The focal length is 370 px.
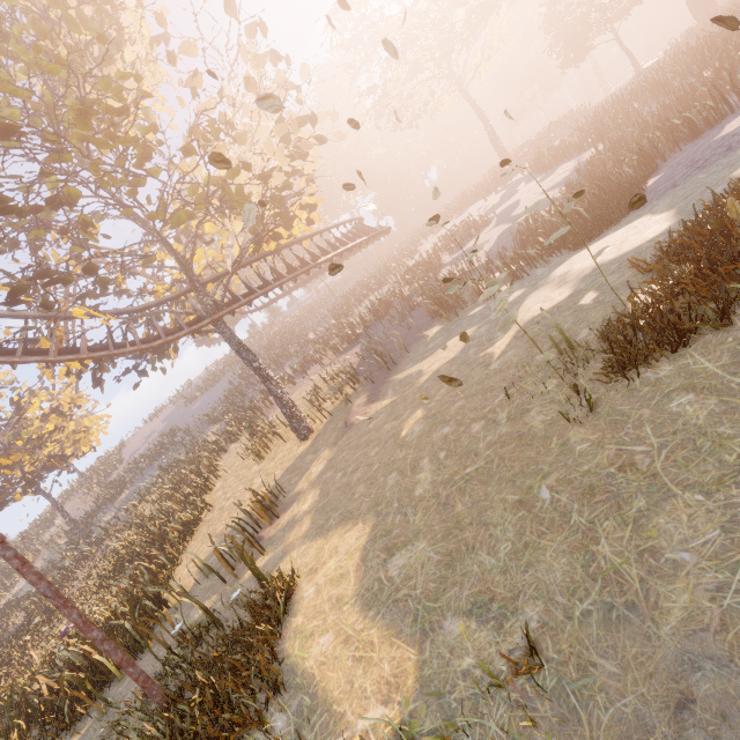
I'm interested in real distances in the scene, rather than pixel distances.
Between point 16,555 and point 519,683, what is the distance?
6836 mm

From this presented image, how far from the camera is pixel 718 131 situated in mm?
11836

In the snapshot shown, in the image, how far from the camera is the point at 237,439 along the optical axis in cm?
2478

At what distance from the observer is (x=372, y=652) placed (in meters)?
4.16

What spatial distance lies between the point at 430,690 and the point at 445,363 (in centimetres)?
909

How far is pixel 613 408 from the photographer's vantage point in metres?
4.52

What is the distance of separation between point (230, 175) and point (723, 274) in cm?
1220

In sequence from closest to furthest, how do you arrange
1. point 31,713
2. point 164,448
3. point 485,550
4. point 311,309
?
point 485,550 → point 31,713 → point 164,448 → point 311,309

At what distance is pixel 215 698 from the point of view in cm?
484

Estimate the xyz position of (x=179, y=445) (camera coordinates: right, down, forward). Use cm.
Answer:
(-1788, 712, 3478)

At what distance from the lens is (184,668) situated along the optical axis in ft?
21.9

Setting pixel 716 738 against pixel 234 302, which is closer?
pixel 716 738

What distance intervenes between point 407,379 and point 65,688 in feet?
41.1

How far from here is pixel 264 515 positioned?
11.0 metres

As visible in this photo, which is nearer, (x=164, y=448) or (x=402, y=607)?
(x=402, y=607)

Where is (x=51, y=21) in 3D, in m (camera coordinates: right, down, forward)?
(-10.24, -11.21, 11.90)

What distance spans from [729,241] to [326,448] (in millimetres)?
11846

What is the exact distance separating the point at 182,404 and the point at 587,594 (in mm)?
61248

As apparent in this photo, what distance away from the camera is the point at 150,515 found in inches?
923

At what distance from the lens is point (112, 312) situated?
14.7m

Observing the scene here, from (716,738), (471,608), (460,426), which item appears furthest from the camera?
(460,426)

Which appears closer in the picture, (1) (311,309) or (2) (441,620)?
(2) (441,620)

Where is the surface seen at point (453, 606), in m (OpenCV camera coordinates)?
(0.90, 2.54, 3.97)
